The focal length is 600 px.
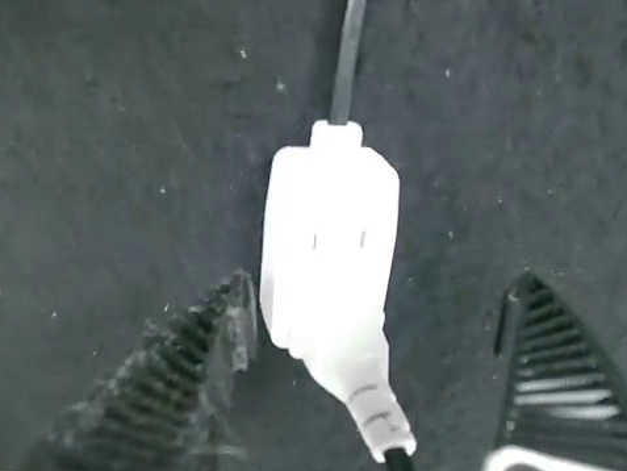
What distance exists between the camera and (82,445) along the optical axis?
0.084 meters

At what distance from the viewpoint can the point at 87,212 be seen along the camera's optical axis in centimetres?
14.1

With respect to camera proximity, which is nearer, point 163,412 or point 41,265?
point 163,412

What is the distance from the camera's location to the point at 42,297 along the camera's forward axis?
5.81 inches

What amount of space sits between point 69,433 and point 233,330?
0.124 feet

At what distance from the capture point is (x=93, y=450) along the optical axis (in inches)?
3.29

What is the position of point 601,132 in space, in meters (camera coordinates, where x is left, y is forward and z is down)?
(-0.082, 0.171, -0.030)

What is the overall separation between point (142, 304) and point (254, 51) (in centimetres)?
7.1

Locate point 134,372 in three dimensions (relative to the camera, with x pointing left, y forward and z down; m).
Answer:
(0.029, 0.097, 0.022)

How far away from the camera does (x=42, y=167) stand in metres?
0.134

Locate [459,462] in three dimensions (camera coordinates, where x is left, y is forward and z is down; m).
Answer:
(-0.052, 0.219, 0.081)

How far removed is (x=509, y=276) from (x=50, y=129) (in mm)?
136

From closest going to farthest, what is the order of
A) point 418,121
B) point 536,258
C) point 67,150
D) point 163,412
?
point 163,412 < point 67,150 < point 418,121 < point 536,258

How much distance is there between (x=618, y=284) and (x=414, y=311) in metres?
0.073

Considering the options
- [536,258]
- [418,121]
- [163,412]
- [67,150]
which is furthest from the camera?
[536,258]

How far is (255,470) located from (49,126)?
0.123 meters

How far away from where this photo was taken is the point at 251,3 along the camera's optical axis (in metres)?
0.131

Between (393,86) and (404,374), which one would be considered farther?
(404,374)

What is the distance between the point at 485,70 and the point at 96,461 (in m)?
0.126

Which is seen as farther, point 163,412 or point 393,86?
point 393,86

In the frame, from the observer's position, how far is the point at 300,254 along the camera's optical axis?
0.472 feet

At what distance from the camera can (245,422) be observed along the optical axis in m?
0.183

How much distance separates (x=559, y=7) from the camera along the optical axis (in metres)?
0.151
